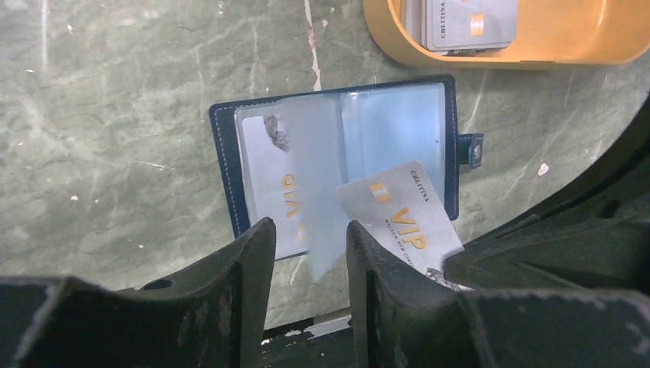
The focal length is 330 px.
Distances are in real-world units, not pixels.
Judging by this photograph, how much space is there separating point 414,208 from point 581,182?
0.072 meters

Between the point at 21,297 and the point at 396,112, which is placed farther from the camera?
the point at 396,112

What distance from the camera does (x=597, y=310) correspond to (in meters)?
0.032

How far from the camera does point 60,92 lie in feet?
0.563

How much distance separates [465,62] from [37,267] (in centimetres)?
26.9

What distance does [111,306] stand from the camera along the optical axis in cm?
3.9

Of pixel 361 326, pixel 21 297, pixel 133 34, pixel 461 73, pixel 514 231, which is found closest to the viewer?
pixel 21 297

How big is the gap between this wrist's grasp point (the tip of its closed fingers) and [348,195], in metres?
0.042

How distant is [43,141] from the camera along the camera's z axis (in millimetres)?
175

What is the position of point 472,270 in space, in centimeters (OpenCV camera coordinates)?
(7.4, 4.2, 16.4)

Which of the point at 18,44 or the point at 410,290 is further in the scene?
the point at 18,44

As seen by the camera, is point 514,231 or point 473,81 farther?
point 473,81

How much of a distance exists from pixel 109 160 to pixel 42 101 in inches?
1.66

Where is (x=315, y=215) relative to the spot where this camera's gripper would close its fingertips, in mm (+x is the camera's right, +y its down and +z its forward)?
(1, 1, 61)

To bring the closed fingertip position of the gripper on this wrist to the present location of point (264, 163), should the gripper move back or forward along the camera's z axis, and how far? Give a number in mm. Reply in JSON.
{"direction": "forward", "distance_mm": 43}

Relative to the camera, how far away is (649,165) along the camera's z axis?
115 mm

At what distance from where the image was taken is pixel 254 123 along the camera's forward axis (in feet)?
0.605

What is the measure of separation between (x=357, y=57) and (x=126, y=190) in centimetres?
15.9

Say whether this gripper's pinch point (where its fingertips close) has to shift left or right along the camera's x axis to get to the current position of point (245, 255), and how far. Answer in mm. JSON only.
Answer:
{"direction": "left", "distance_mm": 17}

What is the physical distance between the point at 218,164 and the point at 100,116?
6.7 centimetres

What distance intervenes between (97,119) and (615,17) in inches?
13.34

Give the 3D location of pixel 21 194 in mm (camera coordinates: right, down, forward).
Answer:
(-165, 4, 178)

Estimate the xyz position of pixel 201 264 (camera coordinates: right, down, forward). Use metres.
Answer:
(-0.034, 0.022, 0.091)

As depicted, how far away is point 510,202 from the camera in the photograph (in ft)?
0.852

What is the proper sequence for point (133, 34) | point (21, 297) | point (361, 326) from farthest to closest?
point (133, 34) > point (361, 326) > point (21, 297)

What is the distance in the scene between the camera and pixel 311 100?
0.200 meters

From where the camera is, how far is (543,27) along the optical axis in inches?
8.99
